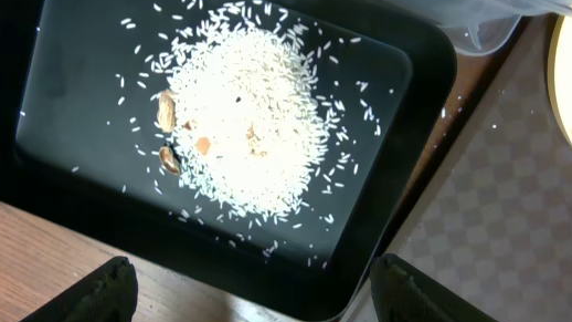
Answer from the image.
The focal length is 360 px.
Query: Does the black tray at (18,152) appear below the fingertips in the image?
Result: No.
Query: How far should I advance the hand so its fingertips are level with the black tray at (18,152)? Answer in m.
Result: The approach-axis offset between the TCP and the black tray at (18,152) is 0.168 m.
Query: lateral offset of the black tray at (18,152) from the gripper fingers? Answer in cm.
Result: To line the gripper up with the black tray at (18,152), it needs to move 17.4 cm left.
